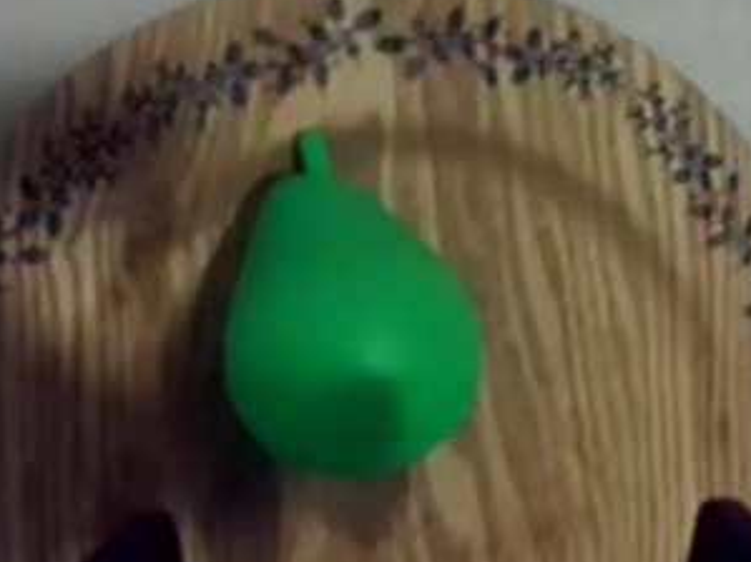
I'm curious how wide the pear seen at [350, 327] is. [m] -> 0.075 m
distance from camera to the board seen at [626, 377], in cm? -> 31.7 cm
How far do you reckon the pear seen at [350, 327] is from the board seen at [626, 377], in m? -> 0.116 m
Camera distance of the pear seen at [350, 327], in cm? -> 24.1 cm
